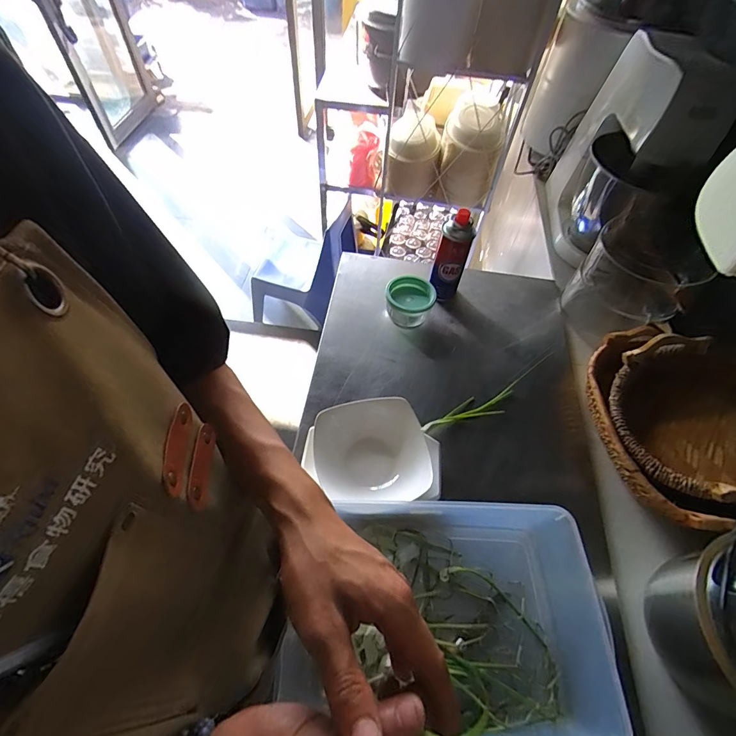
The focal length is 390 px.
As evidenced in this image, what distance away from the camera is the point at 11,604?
0.17 meters

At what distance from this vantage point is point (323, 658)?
0.688ft

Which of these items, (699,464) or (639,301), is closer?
(699,464)

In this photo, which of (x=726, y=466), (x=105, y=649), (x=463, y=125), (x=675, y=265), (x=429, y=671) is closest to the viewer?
(x=105, y=649)

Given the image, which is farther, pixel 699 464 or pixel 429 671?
pixel 699 464

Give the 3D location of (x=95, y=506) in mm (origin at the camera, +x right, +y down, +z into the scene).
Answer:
(-138, 70, 196)

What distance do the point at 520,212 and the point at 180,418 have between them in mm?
1509

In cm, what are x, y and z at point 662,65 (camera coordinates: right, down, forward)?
(60.7, -62.4, 79.8)

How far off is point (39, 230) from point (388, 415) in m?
0.50

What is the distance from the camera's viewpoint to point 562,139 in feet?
3.50

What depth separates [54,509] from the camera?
17.6 cm

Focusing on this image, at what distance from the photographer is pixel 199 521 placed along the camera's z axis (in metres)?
0.26

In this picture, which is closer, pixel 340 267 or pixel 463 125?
pixel 340 267

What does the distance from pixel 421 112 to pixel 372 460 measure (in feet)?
4.87

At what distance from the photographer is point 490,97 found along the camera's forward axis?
128.2 centimetres

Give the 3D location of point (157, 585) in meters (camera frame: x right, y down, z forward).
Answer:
(-0.124, 0.128, 0.227)

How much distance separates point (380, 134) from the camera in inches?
74.66

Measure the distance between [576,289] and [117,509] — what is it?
94.8cm

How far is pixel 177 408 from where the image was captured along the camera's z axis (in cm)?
26.0

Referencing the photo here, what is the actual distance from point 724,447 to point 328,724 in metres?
0.75

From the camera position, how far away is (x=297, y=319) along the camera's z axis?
2047 mm

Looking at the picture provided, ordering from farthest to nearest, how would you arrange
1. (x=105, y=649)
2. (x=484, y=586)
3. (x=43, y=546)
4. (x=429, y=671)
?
(x=484, y=586)
(x=429, y=671)
(x=105, y=649)
(x=43, y=546)

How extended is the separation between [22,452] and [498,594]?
1.873ft
